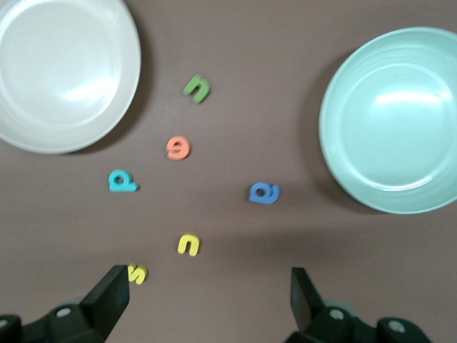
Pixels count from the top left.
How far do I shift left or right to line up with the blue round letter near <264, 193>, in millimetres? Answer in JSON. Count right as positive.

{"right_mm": 53}

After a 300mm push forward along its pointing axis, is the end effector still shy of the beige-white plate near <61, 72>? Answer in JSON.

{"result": false}

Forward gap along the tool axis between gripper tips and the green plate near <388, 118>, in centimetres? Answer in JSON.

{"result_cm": 16.5}

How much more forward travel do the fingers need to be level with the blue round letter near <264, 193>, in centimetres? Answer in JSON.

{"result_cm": 16.7}

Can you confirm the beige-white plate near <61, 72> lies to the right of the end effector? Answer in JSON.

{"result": false}

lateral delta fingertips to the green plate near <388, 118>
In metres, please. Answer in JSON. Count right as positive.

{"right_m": 0.196}

